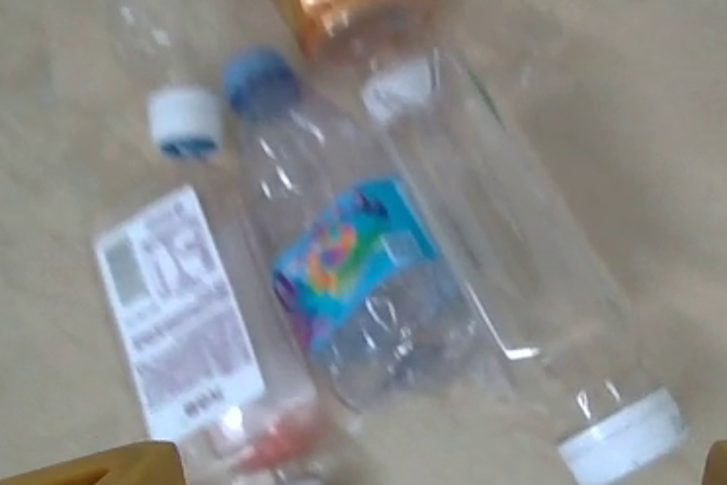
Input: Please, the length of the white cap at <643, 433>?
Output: 3.8 cm
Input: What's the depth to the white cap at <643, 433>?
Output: 23.1 cm
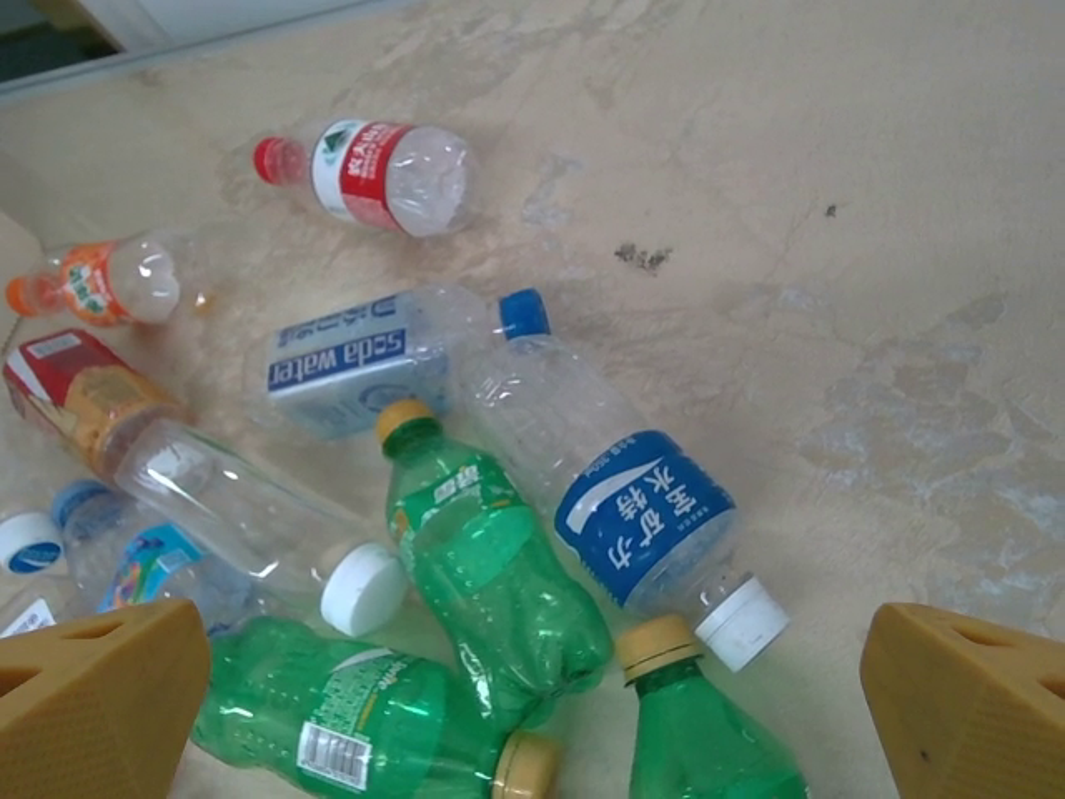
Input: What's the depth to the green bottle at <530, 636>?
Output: 24.7 cm
